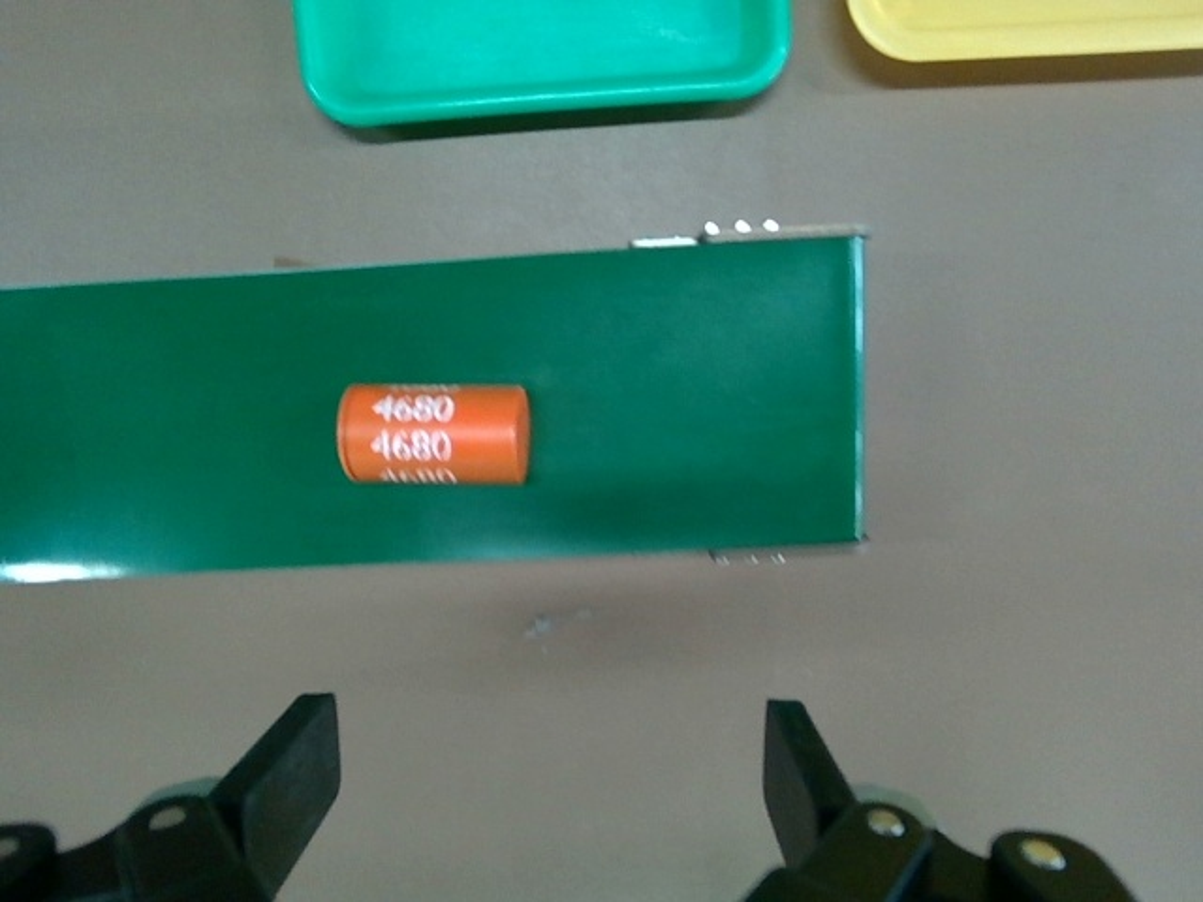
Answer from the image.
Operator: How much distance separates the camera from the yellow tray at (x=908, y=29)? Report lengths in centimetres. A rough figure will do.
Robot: Somewhere near 38 centimetres.
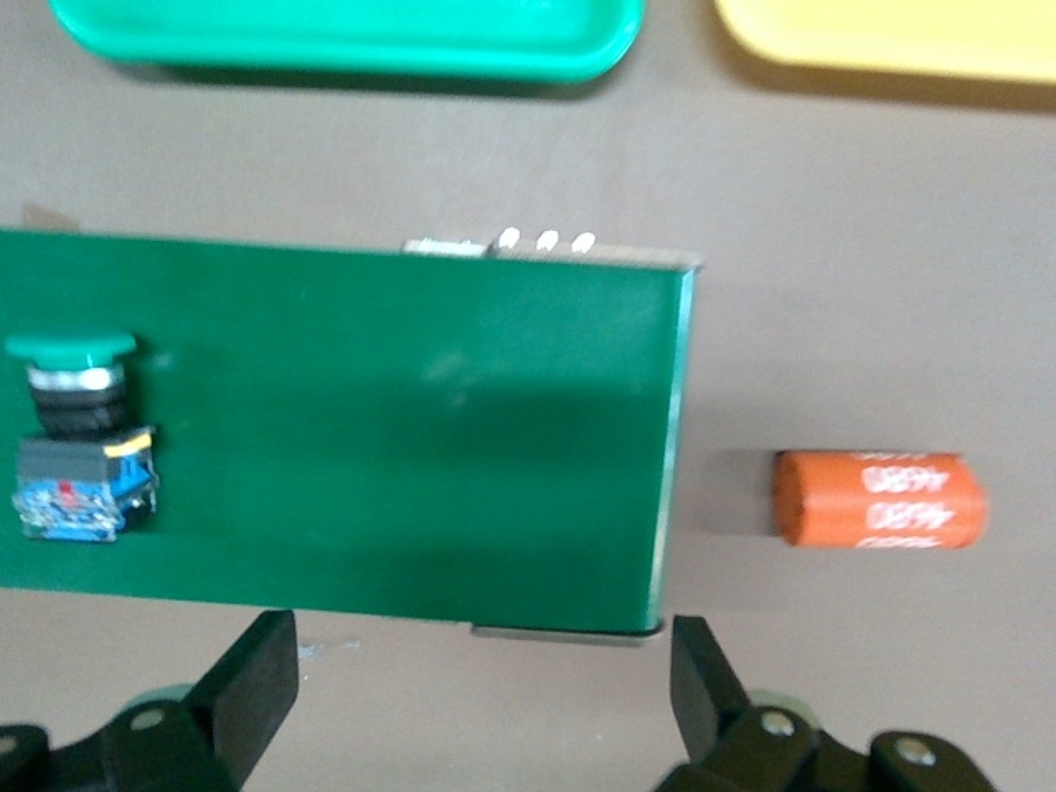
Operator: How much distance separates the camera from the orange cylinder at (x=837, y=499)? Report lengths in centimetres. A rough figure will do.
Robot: Somewhere near 29 centimetres.
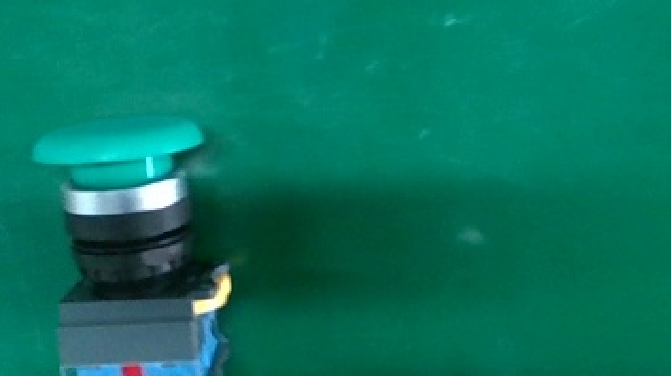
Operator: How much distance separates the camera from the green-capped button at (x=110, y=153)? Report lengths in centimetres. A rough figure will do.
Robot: Somewhere near 16 centimetres.
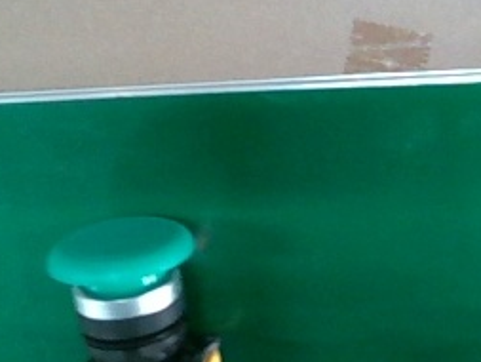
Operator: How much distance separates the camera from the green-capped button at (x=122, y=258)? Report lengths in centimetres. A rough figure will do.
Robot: Somewhere near 20 centimetres.
